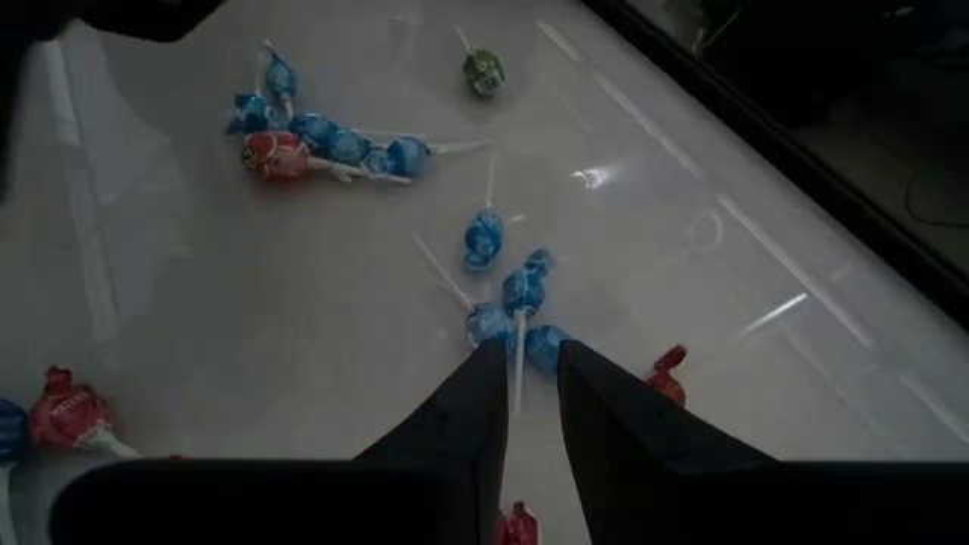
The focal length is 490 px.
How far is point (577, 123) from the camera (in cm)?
35.2
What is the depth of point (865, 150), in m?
2.089
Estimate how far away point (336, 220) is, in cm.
25.9
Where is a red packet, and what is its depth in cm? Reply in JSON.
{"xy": [68, 411], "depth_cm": 16.7}
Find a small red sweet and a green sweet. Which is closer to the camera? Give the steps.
Small red sweet: pixel (674, 356), depth ≈ 22.6 cm
Green sweet: pixel (482, 68), depth ≈ 33.3 cm
Comparison: 22.6 < 33.3
Closer to the camera: small red sweet
